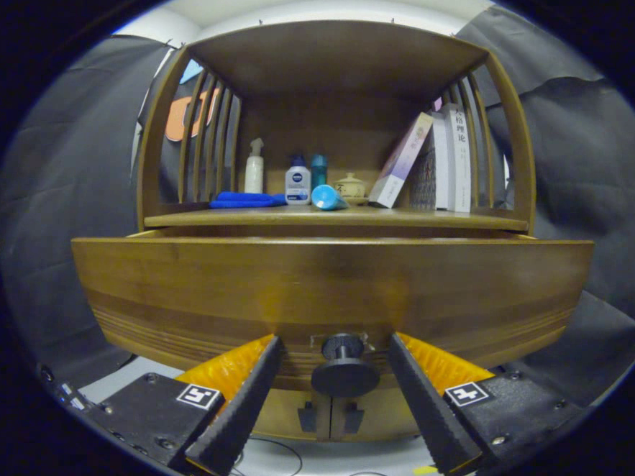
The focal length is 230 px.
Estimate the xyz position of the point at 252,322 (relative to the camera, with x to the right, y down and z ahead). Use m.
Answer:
(-0.046, 0.066, 0.146)

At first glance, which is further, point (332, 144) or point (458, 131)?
point (332, 144)

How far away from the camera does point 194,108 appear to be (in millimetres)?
323

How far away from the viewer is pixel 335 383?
0.360 ft

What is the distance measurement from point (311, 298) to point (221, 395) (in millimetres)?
88

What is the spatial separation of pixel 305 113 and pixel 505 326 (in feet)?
2.145

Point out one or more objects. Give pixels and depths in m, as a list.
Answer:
- folded blue cloth (246,198): 0.442 m
- white spray bottle (254,167): 0.530 m
- teal bottle (318,170): 0.529 m
- countertop (444,218): 0.222 m
- small lidded pot (349,186): 0.482 m

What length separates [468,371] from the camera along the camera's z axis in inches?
2.94

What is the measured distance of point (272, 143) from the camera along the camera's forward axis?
55.9 centimetres

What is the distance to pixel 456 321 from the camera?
14.1cm

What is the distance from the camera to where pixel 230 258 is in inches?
5.38

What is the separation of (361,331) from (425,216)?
15.3 centimetres

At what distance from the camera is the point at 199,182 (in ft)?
1.343

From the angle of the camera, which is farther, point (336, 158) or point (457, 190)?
point (336, 158)

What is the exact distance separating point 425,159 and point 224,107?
49.5 cm

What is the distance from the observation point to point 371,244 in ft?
0.428

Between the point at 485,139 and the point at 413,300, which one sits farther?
the point at 485,139

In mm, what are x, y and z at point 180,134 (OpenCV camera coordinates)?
(-642, -548, 824)
